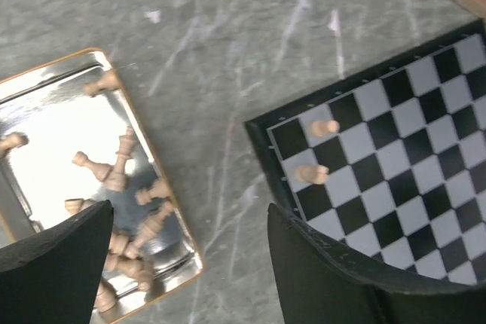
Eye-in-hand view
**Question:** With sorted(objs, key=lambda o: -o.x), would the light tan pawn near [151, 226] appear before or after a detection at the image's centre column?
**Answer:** after

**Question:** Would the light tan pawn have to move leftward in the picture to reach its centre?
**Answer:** no

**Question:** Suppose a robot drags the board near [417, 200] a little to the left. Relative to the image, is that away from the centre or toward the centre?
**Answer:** toward the centre

